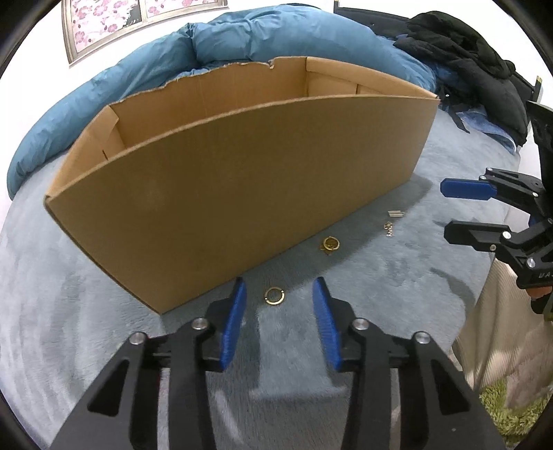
the point at [442, 184]/the point at [298, 147] farther from lens = point at [442, 184]
the point at [356, 59] depth estimate (millimeters) = 337
estimated 3D distance, the point at [345, 81] to the point at [442, 184] (millimeters) = 187
measured depth of the point at [258, 126] (millimeters) = 74
nearest pick (the point at [325, 395], the point at [345, 81]) = point at [325, 395]
